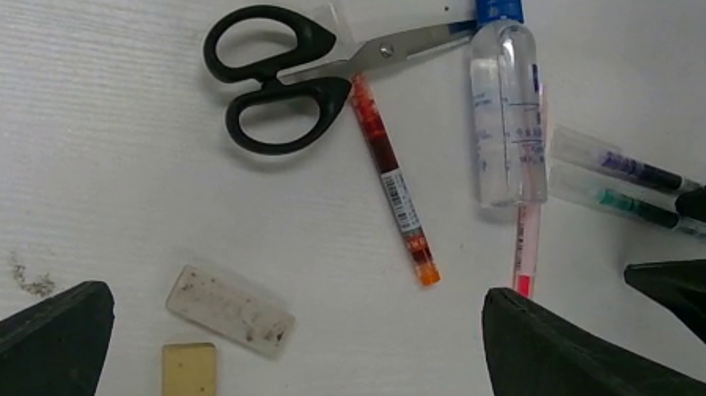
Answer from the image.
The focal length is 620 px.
Which way, rightward or leftward in the camera's view, must the black-handled scissors be slid to knock into the blue cap at (499, 3)?
rightward

If the image gets a direction arrow showing which way the barcode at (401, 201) must move to reach the gripper, does it point left or right?
left

If a push sent the black-handled scissors sliding toward the blue cap at (499, 3), which direction would it head from the camera's viewpoint, left or right?
right

Sweeping a ruler's edge top-to-bottom across the picture, which object does it meet first, the blue cap at (499, 3) or the barcode?
the blue cap

A graduated filter darkens the photo progressively toward its bottom edge. Which of the black-handled scissors or the barcode gets darkened more?
the barcode

If a tool sits on the left side of the barcode in the camera's view and pushes it sideways, will the barcode move away from the gripper?
yes

